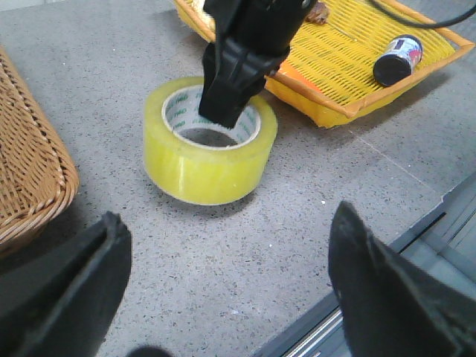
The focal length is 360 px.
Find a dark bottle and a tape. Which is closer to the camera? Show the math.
Dark bottle: pixel (399, 60), depth ≈ 46.2 cm
Tape: pixel (208, 153), depth ≈ 27.1 cm
Compare the depths: 27.1 < 46.2
Closer to the camera: tape
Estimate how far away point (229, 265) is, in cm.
29.7
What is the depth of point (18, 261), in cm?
28.3
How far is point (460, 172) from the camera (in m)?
0.40
